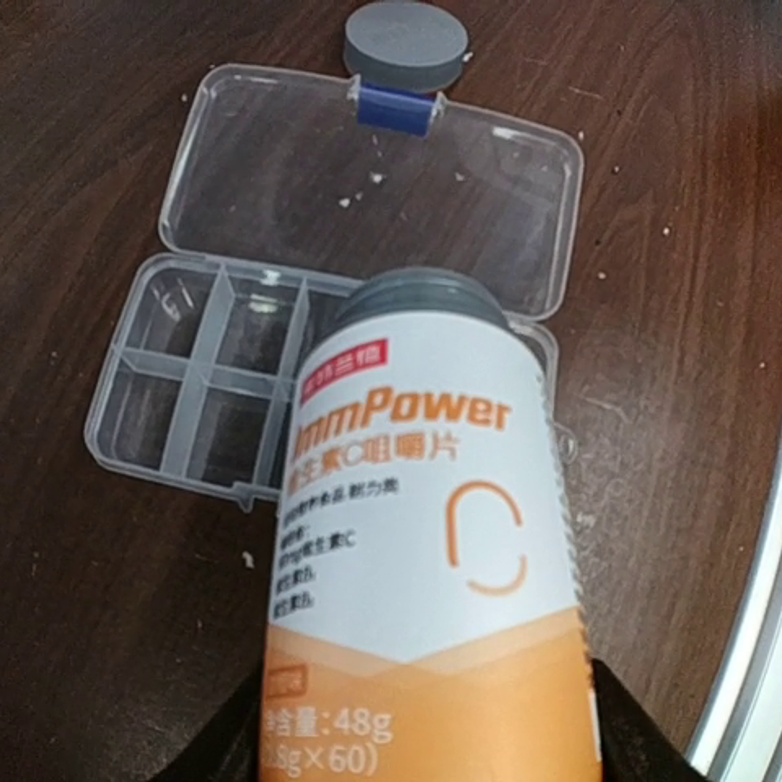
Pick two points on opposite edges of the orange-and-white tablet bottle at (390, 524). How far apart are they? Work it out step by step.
True size: about 4.3 cm
Opposite edges: (279, 524), (567, 524)
Size in pixels = 567 - 279 = 288 px
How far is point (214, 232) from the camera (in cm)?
16.8
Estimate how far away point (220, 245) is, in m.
0.166
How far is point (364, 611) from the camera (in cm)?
6.3
